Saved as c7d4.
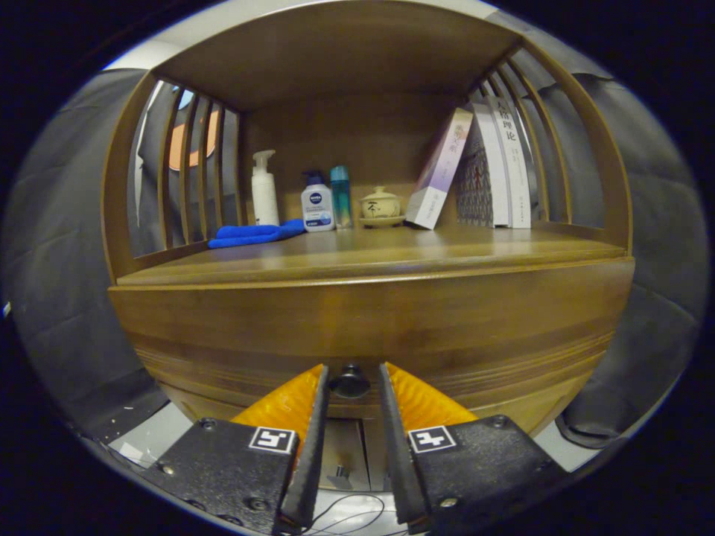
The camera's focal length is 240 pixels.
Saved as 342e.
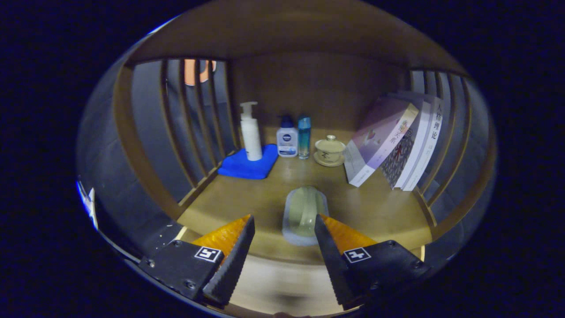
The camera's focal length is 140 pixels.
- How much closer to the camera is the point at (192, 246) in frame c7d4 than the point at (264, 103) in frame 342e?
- 6.3cm
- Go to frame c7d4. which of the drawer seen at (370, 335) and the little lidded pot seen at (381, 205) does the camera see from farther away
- the little lidded pot
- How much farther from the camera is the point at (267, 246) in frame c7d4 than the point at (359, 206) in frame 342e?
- 7.0cm
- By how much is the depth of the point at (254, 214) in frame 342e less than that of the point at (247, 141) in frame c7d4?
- 19.9cm
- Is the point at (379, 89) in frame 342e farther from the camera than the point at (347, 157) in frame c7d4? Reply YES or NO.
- NO
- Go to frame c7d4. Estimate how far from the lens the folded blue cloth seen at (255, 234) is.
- approx. 34.8cm
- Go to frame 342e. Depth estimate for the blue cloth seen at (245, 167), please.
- approx. 33.8cm
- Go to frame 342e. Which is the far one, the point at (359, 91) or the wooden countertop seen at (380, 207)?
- the point at (359, 91)
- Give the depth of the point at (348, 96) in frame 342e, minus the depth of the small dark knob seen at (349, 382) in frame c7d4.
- 18.6cm
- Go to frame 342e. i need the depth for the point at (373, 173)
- approx. 31.6cm
